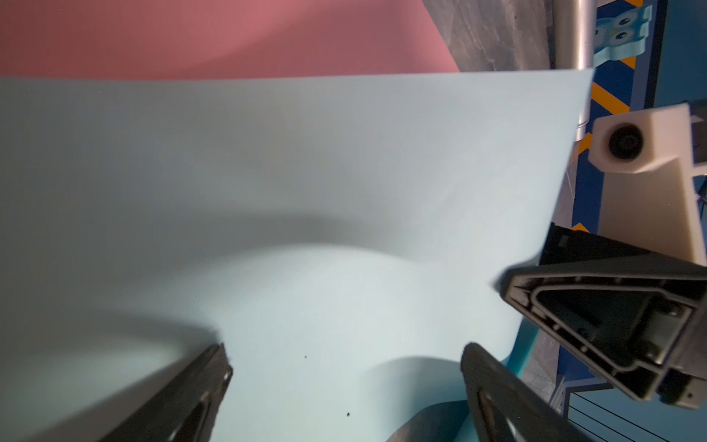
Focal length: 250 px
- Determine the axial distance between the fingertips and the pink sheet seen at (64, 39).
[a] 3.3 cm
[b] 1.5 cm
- [b]
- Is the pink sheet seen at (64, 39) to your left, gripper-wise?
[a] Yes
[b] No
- [a]
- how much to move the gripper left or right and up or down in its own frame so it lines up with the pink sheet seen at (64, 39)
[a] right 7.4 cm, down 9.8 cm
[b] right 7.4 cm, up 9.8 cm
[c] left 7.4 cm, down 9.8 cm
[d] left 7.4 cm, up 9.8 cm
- [d]
